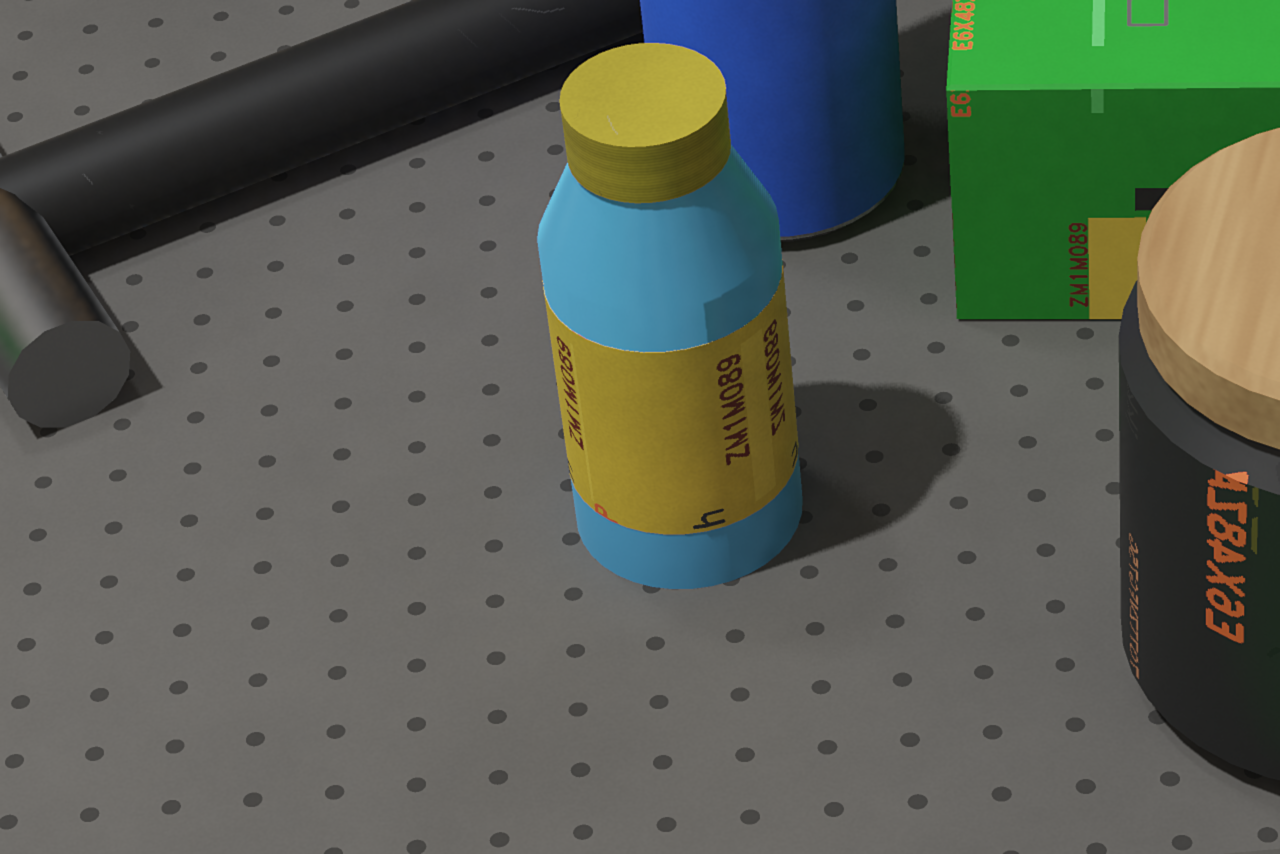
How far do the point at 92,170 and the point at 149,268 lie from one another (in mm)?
25

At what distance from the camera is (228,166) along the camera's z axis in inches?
32.94

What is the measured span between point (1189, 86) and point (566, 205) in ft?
0.431

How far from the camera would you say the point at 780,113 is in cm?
79.5

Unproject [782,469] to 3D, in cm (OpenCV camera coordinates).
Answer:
(2.7, 0.8, 74.4)

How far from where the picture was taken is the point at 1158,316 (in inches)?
25.74

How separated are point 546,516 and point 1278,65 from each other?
16.8 centimetres

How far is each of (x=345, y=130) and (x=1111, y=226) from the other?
0.174m

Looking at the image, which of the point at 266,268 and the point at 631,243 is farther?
the point at 266,268

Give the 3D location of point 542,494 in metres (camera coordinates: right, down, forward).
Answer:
(-0.019, 0.013, 0.774)

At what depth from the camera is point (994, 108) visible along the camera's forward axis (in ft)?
2.497

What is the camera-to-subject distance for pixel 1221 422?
64.9cm

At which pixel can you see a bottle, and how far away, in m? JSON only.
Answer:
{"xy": [668, 326], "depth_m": 0.705}

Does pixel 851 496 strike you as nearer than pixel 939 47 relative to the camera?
Yes

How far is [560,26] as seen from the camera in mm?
859

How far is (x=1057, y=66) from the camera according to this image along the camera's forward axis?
760 millimetres

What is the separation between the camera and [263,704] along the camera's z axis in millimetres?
738

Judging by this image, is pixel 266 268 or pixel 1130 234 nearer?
pixel 1130 234
